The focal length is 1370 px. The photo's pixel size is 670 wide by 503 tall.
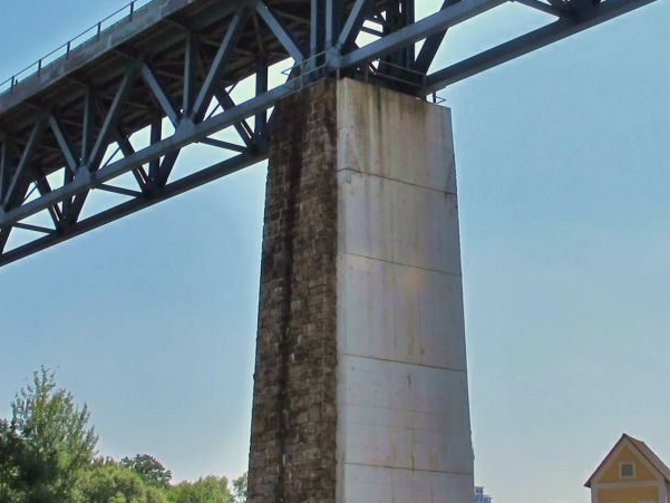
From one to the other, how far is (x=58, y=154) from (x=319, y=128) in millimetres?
16609

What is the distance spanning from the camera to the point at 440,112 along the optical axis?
29.8 metres

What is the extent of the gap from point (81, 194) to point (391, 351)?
1449 cm

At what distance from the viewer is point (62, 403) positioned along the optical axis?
3349 centimetres

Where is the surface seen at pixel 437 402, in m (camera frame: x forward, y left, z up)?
(27.81, -2.07, -3.02)

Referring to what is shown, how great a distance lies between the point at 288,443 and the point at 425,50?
30.3ft

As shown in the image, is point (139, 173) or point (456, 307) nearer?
point (456, 307)

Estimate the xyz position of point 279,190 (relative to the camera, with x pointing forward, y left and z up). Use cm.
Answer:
(2895, 118, 131)

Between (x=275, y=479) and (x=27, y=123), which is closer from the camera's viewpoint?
(x=275, y=479)

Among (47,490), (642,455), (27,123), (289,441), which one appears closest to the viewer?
(289,441)

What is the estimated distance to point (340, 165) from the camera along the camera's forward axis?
27.5 meters

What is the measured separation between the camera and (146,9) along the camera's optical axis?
109 feet

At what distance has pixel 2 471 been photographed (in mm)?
33080

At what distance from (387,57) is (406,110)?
1.42m

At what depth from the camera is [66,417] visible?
33509 mm

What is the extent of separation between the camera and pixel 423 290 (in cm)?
2824

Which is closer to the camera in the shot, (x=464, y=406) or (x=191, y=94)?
(x=464, y=406)

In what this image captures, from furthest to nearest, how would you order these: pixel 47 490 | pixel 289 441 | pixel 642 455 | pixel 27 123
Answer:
pixel 642 455
pixel 27 123
pixel 47 490
pixel 289 441

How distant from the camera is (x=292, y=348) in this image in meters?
27.5

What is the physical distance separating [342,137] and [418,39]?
251 cm

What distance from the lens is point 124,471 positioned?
76840 mm

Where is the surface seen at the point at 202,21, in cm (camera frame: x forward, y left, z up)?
(3303, 323, 560)

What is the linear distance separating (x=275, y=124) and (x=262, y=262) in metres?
3.04
